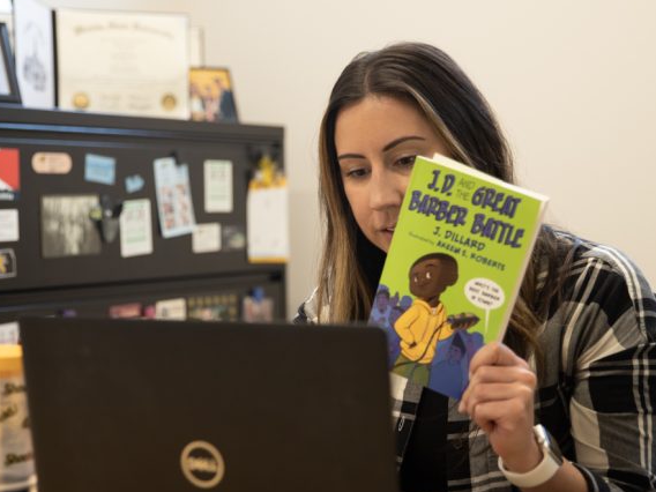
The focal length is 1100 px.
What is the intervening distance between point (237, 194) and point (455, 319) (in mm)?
1998

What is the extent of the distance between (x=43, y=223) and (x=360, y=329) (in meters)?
1.83

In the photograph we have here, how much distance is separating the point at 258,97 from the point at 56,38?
0.93m

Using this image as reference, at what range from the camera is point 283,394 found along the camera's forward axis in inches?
35.1

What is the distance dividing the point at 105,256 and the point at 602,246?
1.48m

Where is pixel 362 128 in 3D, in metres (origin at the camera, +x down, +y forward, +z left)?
(-0.17, 1.60, -0.05)

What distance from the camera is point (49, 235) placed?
8.42ft

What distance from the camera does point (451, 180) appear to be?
1.19 m

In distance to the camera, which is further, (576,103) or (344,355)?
(576,103)

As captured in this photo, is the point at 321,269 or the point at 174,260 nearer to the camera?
the point at 321,269

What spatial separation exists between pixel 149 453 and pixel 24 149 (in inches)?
66.4

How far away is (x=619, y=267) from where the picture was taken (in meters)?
1.50

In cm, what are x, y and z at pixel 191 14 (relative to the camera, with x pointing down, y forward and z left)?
(-81, 389, 48)

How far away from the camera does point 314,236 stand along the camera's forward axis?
146 inches

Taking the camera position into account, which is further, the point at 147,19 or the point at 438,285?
the point at 147,19

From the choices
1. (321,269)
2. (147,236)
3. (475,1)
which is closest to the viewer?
(321,269)

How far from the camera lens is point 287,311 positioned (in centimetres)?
355

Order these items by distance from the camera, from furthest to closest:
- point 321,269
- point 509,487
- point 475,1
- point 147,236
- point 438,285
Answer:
point 475,1
point 147,236
point 321,269
point 509,487
point 438,285

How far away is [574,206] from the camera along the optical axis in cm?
323

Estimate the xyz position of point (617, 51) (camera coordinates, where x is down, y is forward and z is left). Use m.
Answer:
(-0.55, 3.15, -0.82)

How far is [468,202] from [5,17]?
6.35 feet

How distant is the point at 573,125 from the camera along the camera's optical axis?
3225 mm

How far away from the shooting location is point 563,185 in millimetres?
3246
